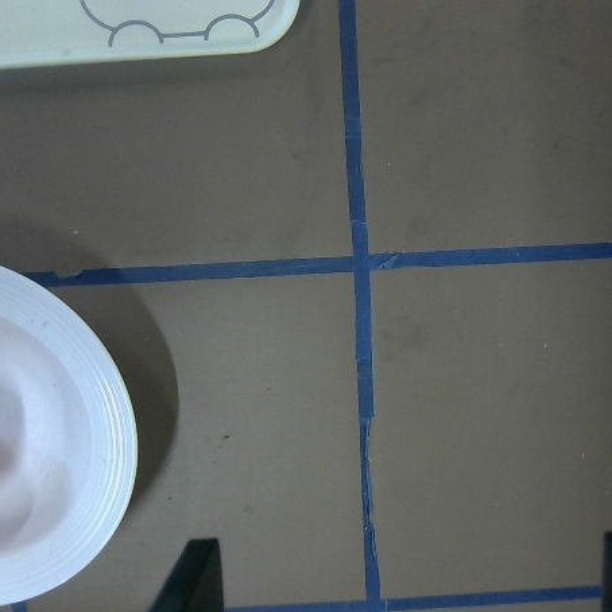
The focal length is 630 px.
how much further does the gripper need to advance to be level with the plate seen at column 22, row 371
23.6cm from the fingertips.
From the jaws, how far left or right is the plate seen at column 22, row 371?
Best guess: 22.7cm left.
